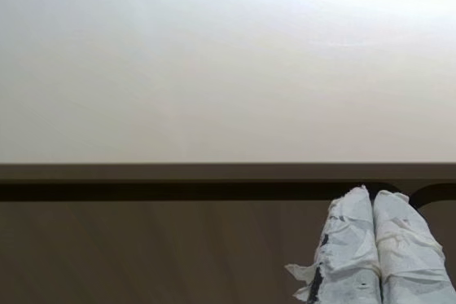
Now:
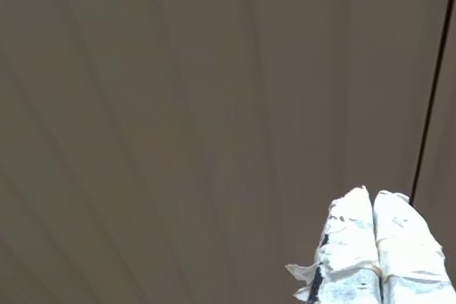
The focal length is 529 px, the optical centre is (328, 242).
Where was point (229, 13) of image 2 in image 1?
[273, 253]
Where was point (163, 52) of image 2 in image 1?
[229, 267]
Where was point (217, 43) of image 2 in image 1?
[264, 264]
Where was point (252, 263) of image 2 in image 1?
out of view
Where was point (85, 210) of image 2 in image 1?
out of view
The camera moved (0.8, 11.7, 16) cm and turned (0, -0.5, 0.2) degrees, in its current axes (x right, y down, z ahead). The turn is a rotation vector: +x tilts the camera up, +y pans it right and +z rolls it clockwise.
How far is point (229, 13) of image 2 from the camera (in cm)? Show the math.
Match in image 1: (273, 253)
Lens distortion: small
Corrected for the turn = (273, 253) rotated by (0, 0.5, -0.2) degrees = (278, 253)
Shift in y = 253 − 13 = 240 px
Pixels from centre = 253 − 242 = 11 px
Depth = (focal length × move down − pixels from centre × move ahead) ÷ shift = (529 × 11.7 − 11 × 16) ÷ 240 = (6189.3 − 176) ÷ 240 = 6013.3 ÷ 240 = 25.1 cm
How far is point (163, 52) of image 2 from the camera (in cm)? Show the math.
Match in image 1: (229, 267)
Lens distortion: small
Corrected for the turn = (229, 267) rotated by (0, 0.5, -0.2) degrees = (234, 267)
Shift in y = 267 − 52 = 215 px
Pixels from centre = 267 − 242 = 25 px
Depth = (focal length × move down − pixels from centre × move ahead) ÷ shift = (529 × 11.7 − 25 × 16) ÷ 215 = (6189.3 − 400) ÷ 215 = 5789.3 ÷ 215 = 26.9 cm
